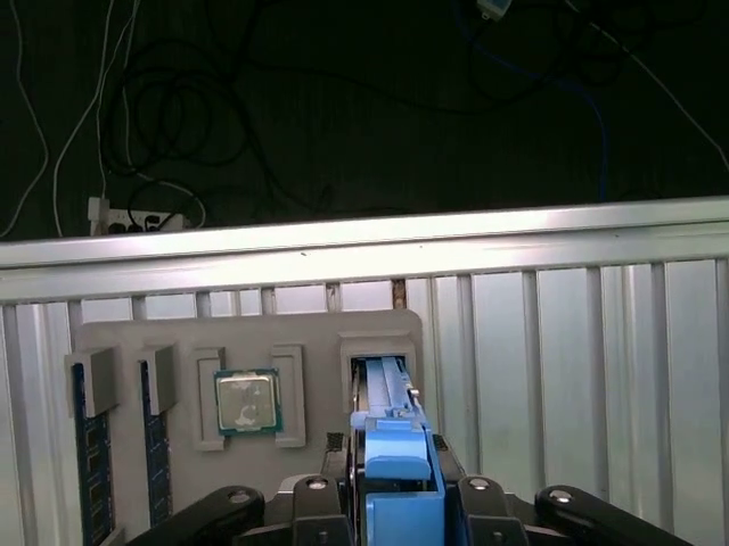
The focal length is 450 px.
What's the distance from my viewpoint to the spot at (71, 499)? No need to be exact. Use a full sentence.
From where the picture was taken, the spot at (71, 499) is about 0.28 m away.
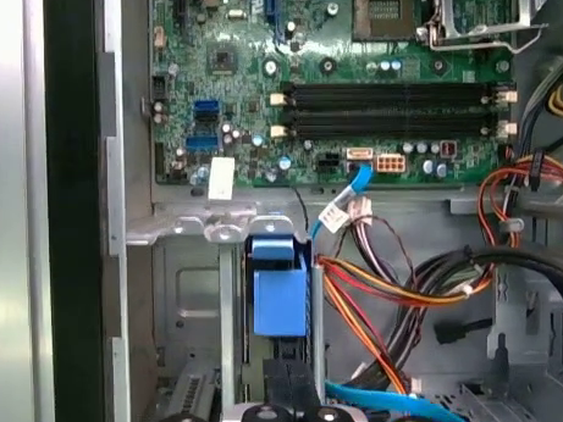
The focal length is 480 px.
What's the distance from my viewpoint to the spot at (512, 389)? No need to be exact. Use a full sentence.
From where the picture was taken, the spot at (512, 389) is about 0.35 m away.
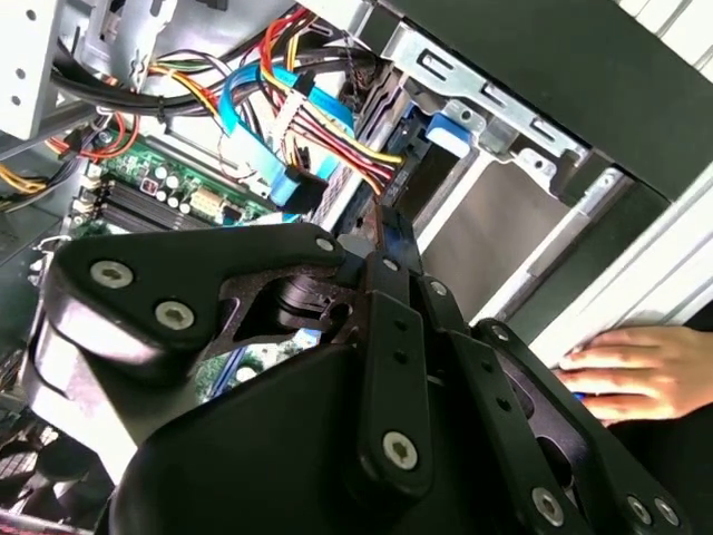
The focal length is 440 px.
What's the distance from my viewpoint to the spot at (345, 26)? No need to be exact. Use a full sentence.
From where the picture was taken, the spot at (345, 26) is about 0.14 m away.
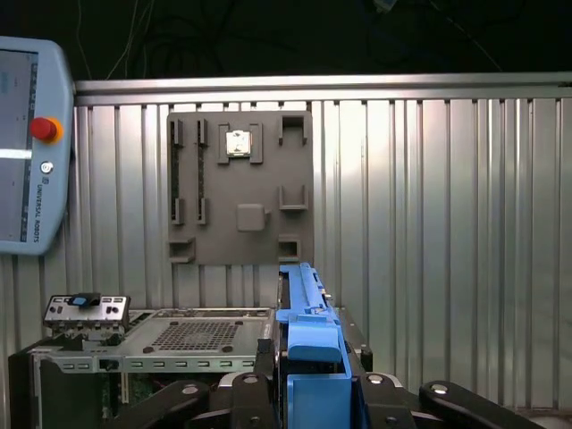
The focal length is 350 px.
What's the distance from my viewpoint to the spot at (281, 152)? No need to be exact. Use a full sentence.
From where the picture was taken, the spot at (281, 152) is about 0.50 m away.
